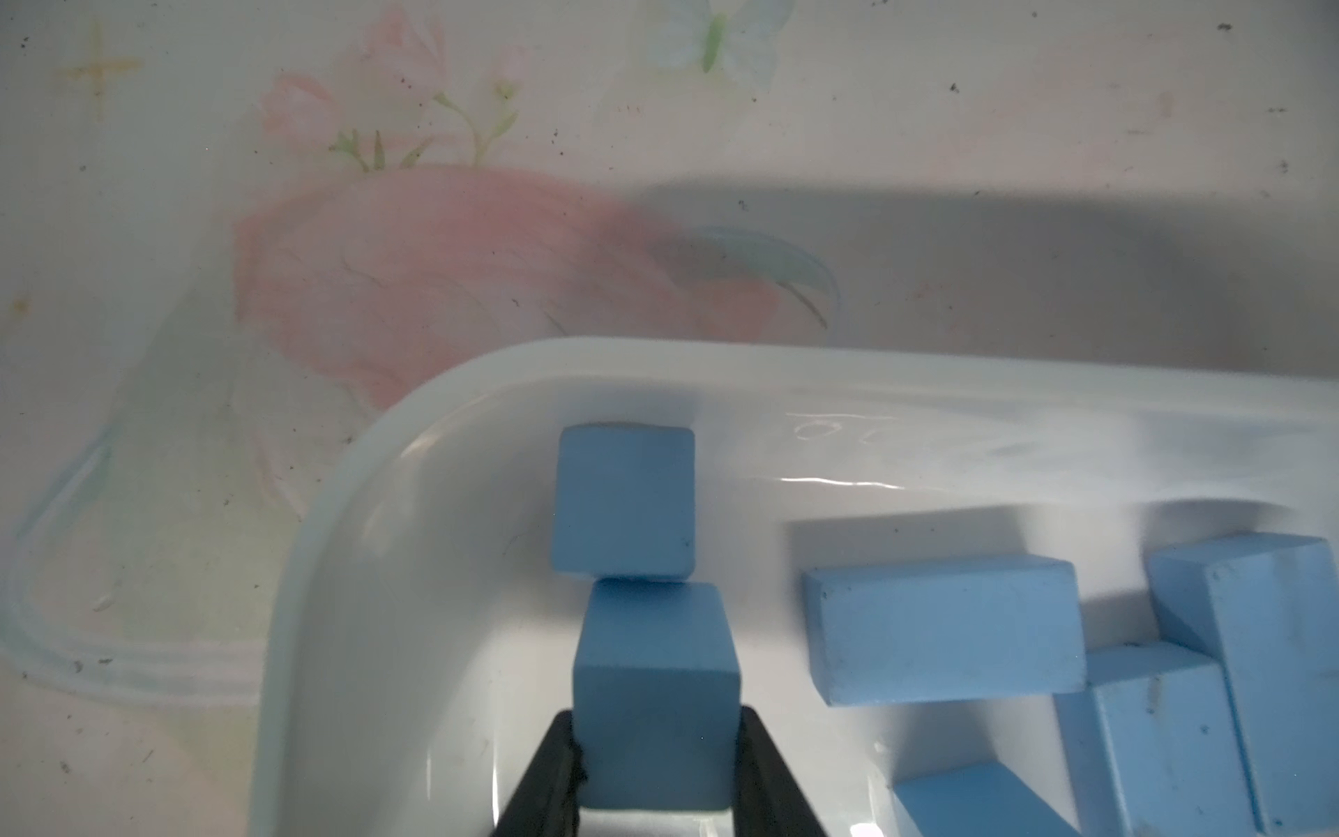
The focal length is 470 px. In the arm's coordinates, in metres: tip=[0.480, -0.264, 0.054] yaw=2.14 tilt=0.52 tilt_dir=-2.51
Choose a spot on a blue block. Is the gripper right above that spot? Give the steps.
Blue block: at (964, 629)
Going straight down, the gripper lands at: (655, 714)
Gap right in the image: about 0.074 m
Gap up in the image: about 0.011 m
Image right, in the arm's axes = (cos(yaw), sin(yaw)) = (cos(2.14), sin(2.14)) = (-0.539, 0.842)
Image up, in the arm's axes = (-sin(yaw), cos(yaw)) = (-0.842, -0.539)
Move = gap right * image right + gap up * image up = 0.074 * (-0.539, 0.842) + 0.011 * (-0.842, -0.539) = (-0.049, 0.056) m
New position = tip + move = (0.480, -0.264) + (-0.049, 0.056) = (0.431, -0.208) m
Distance to move = sqrt((-0.049)^2 + 0.056^2) = 0.074 m
Lined up (within 0.02 m)? 0.074 >= 0.02, so no
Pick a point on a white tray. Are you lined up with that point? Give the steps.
White tray: at (1085, 498)
Going straight down, the gripper lands at: (655, 714)
Gap right in the image: about 0.110 m
Gap up in the image: about 0.040 m
Image right, in the arm's axes = (cos(yaw), sin(yaw)) = (cos(2.14), sin(2.14)) = (-0.539, 0.842)
Image up, in the arm's axes = (-sin(yaw), cos(yaw)) = (-0.842, -0.539)
Move = gap right * image right + gap up * image up = 0.110 * (-0.539, 0.842) + 0.040 * (-0.842, -0.539) = (-0.093, 0.071) m
New position = tip + move = (0.480, -0.264) + (-0.093, 0.071) = (0.387, -0.193) m
Distance to move = sqrt((-0.093)^2 + 0.071^2) = 0.117 m
Lined up (within 0.02 m)? 0.117 >= 0.02, so no
